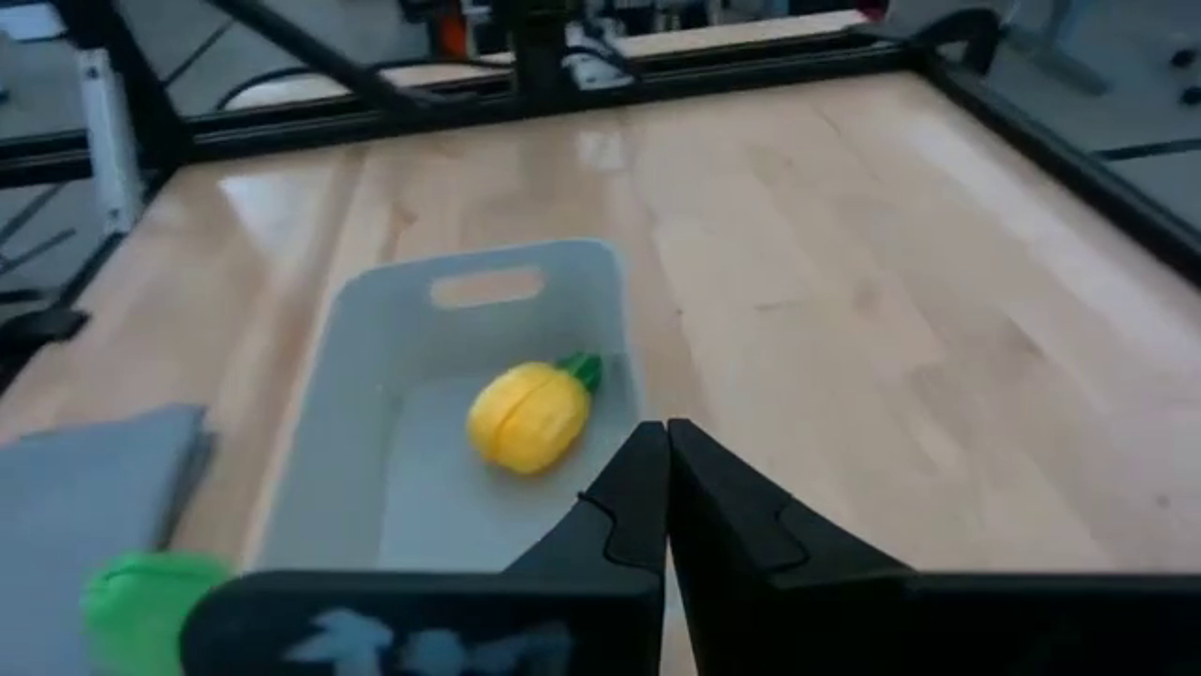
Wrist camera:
Q1. The yellow produce @ (532, 414) to the tupperware @ (376, 348), how far, in cm?
A1. Just about 9.1 centimetres.

Q2. Tell me the distance from the viewpoint to the yellow produce @ (532, 414). In cm, please.
A2. 27.8 centimetres, roughly.

Q3. I'm wondering whether the yellow produce @ (532, 414) is less wide than 2 centimetres. Write 1 for yes and 0 for no.
A3. 0

